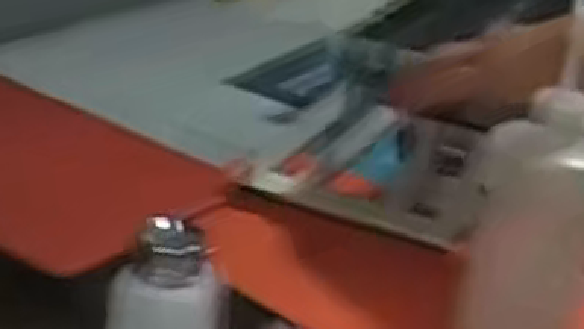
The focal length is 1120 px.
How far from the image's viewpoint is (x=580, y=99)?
2.136 feet

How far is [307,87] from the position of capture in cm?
111.1

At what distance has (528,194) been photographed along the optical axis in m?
0.676

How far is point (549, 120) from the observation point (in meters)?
0.662

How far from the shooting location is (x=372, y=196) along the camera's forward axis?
2.828 feet

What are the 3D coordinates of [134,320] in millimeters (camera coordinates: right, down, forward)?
(-85, 84, 596)

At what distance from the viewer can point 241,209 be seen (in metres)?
0.843

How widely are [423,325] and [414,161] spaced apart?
0.184 meters

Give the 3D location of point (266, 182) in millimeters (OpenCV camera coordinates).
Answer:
(-20, 14, 855)

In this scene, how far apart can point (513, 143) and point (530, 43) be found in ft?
0.378

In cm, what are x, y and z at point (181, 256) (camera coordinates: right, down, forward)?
(-5.9, 5.0, 59.8)

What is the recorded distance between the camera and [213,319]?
63.0 centimetres

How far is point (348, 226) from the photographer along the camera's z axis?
838 mm

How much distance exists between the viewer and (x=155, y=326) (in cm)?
60.0
